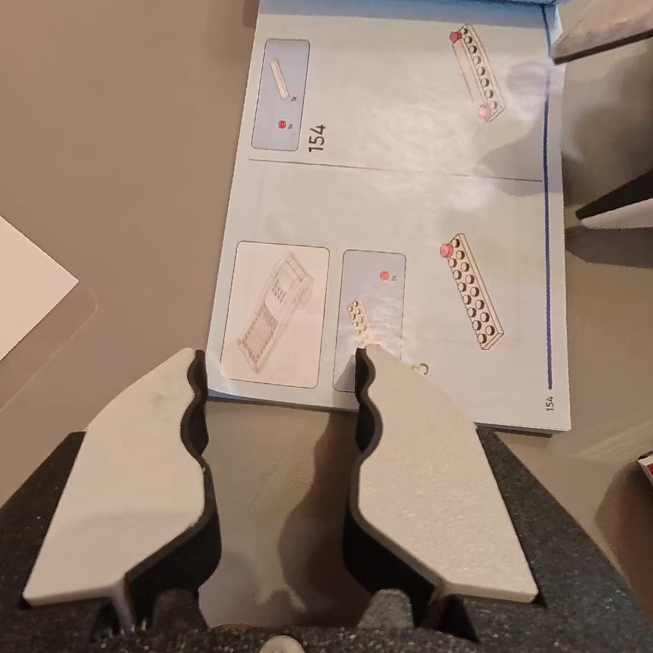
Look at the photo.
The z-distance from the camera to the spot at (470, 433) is 9.2cm.
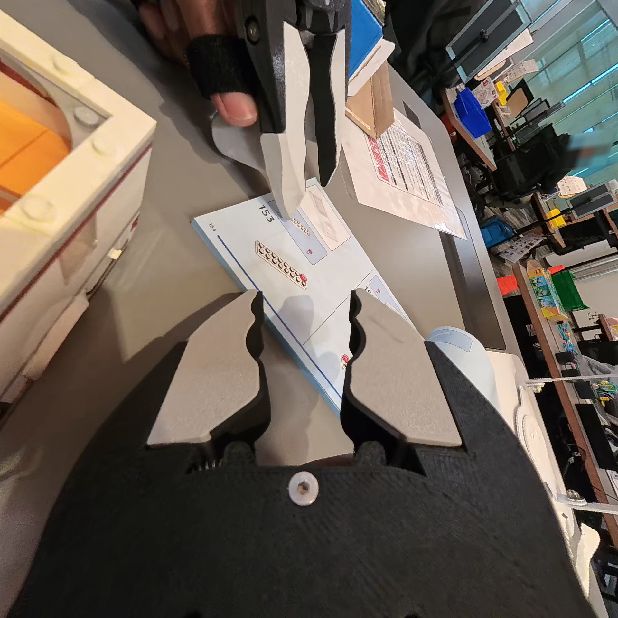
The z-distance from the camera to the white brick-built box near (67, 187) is 5.9cm.
